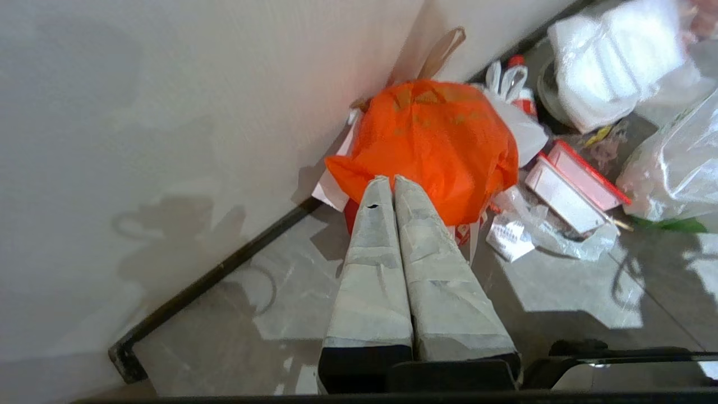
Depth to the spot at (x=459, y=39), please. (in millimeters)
489 millimeters from the camera.
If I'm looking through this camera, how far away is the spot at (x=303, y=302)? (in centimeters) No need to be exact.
68 centimeters or so.
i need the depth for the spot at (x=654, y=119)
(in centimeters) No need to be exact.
The depth is 78 centimeters.
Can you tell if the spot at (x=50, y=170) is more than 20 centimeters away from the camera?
Yes
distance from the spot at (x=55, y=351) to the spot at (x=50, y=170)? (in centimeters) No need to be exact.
Just about 39 centimeters.
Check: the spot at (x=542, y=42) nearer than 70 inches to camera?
Yes
